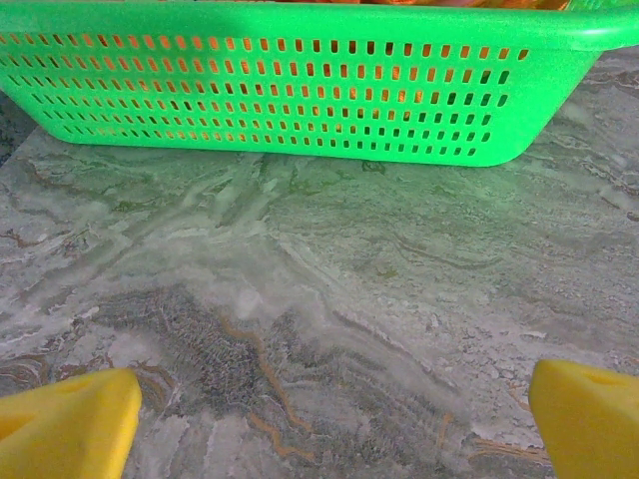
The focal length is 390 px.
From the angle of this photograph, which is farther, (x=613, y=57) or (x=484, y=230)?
(x=613, y=57)

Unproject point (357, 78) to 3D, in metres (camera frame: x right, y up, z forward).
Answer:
(0.014, 0.070, 0.168)

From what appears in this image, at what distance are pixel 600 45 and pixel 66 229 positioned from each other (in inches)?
9.98

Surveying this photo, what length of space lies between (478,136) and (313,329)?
0.12 metres

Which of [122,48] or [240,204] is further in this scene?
[240,204]

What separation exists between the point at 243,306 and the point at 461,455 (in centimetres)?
10.5

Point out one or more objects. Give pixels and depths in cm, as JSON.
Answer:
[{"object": "green basket", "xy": [300, 90], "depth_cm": 17.9}]

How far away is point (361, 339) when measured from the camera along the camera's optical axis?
0.16m

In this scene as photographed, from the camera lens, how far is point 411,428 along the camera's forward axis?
0.14 metres

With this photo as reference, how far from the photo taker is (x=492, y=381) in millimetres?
151

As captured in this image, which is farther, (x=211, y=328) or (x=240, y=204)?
(x=240, y=204)

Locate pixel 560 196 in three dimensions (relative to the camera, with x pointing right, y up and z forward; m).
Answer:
(0.126, 0.024, 0.208)

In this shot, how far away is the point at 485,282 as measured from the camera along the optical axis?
17.8 centimetres

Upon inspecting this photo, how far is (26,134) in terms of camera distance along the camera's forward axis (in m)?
0.27

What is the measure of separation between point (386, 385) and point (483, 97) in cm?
13.0

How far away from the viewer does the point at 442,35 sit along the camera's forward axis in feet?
0.44

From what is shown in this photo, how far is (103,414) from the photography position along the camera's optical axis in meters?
0.08

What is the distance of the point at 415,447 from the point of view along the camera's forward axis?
13.8 cm
